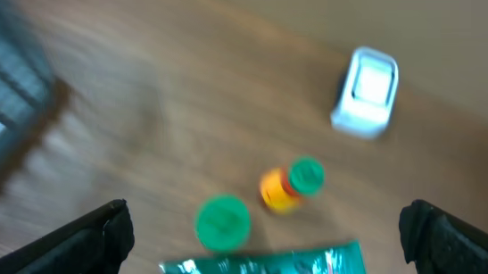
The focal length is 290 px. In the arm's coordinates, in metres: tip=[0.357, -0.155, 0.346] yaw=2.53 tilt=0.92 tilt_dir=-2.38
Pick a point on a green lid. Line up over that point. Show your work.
Green lid: at (223, 219)
Going straight down, the gripper lands at: (208, 240)
Error right in the picture ~ 0.015 m
Error up in the picture ~ 0.024 m
Picture right, in the arm's axes = (cos(yaw), sin(yaw)) = (cos(2.53), sin(2.53)) = (-0.819, 0.574)
Picture up, in the arm's axes = (-sin(yaw), cos(yaw)) = (-0.574, -0.819)
Move = error right * picture right + error up * picture up = 0.015 * (-0.819, 0.574) + 0.024 * (-0.574, -0.819) = (-0.026, -0.011) m
New position = tip + move = (0.357, -0.155) + (-0.026, -0.011) = (0.331, -0.166) m
Distance to move = sqrt((-0.026)**2 + (-0.011)**2) = 0.028 m
Already lined up (within 0.02 m)? 0.028 >= 0.02, so no
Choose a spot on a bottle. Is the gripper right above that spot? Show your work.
Bottle: at (291, 184)
Going straight down, the gripper lands at: (208, 240)
Error right in the picture ~ 0.080 m
Error up in the picture ~ 0.058 m
Picture right, in the arm's axes = (cos(yaw), sin(yaw)) = (cos(2.53), sin(2.53)) = (-0.819, 0.574)
Picture up, in the arm's axes = (-sin(yaw), cos(yaw)) = (-0.574, -0.819)
Move = error right * picture right + error up * picture up = 0.080 * (-0.819, 0.574) + 0.058 * (-0.574, -0.819) = (-0.099, -0.002) m
New position = tip + move = (0.357, -0.155) + (-0.099, -0.002) = (0.258, -0.157) m
Distance to move = sqrt((-0.099)**2 + (-0.002)**2) = 0.099 m
Lined up (within 0.02 m)? 0.099 >= 0.02, so no
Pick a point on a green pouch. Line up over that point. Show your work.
Green pouch: at (336, 260)
Going straight down, the gripper lands at: (208, 240)
Error right in the picture ~ 0.195 m
Error up in the picture ~ -0.023 m
Picture right, in the arm's axes = (cos(yaw), sin(yaw)) = (cos(2.53), sin(2.53)) = (-0.819, 0.574)
Picture up, in the arm's axes = (-sin(yaw), cos(yaw)) = (-0.574, -0.819)
Move = error right * picture right + error up * picture up = 0.195 * (-0.819, 0.574) + (-0.023) * (-0.574, -0.819) = (-0.147, 0.131) m
New position = tip + move = (0.357, -0.155) + (-0.147, 0.131) = (0.210, -0.024) m
Distance to move = sqrt((-0.147)**2 + 0.131**2) = 0.197 m
Already lined up (within 0.02 m)? 0.197 >= 0.02, so no
